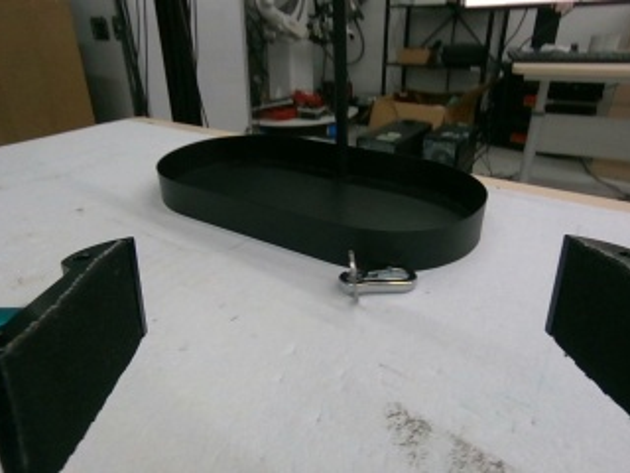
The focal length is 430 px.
### depth from camera for pixel column 546, row 241
In metres, please.
0.315

### depth from camera for pixel column 416, row 233
In metres, please.
0.268

### depth from camera for pixel column 331, row 235
In metres, please.
0.282

### depth from camera for pixel column 211, row 97
In metres, please.
2.484

